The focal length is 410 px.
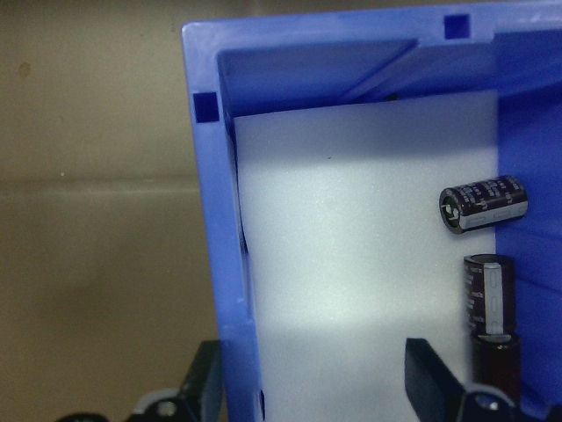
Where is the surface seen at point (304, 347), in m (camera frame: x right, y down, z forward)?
(0.013, 0.090, 0.267)

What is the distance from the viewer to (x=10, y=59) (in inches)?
10.31

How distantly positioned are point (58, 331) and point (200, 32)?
241 mm

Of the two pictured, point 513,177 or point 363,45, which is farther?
point 513,177

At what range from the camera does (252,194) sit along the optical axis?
253 millimetres

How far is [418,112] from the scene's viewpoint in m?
0.26

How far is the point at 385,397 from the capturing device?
277 mm

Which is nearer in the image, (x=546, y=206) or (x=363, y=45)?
(x=363, y=45)

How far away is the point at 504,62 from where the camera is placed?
7.78 inches

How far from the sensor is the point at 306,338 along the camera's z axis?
26.7cm

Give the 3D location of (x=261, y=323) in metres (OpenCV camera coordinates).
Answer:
(-0.015, 0.073, 0.264)

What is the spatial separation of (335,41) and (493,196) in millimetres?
160

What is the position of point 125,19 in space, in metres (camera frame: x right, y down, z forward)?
(-0.105, -0.125, 0.267)

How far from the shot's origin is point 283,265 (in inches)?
10.26

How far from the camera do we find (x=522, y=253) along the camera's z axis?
257 mm

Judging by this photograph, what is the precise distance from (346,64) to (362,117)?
0.08m

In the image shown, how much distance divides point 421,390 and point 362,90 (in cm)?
15.4

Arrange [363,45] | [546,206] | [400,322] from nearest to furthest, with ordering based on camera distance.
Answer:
[363,45] < [546,206] < [400,322]

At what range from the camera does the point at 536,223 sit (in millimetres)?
244

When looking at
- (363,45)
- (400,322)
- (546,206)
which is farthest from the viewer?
(400,322)

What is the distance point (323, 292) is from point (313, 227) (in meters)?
0.04

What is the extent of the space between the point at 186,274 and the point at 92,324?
0.07 m

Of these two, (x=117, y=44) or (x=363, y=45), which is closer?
(x=363, y=45)
